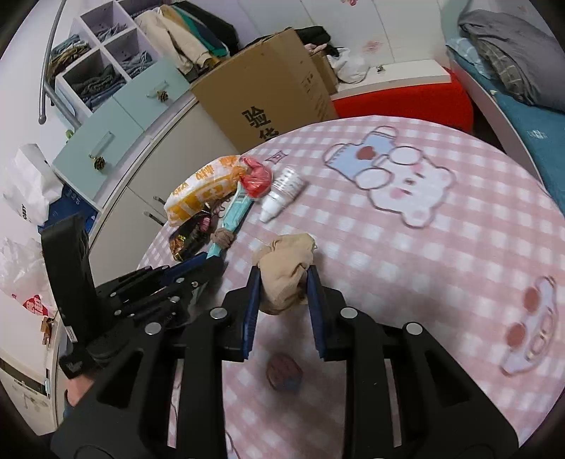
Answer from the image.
**Can you tell how far the point at 166,115 is from the camera?**
819 mm

**Seen from the camera, which is farther off, the point at 385,132 or the point at 287,375?**
the point at 385,132

**Is it the case that the point at 399,134 lies farther from the camera than the point at 249,148? Answer yes or no.**
no

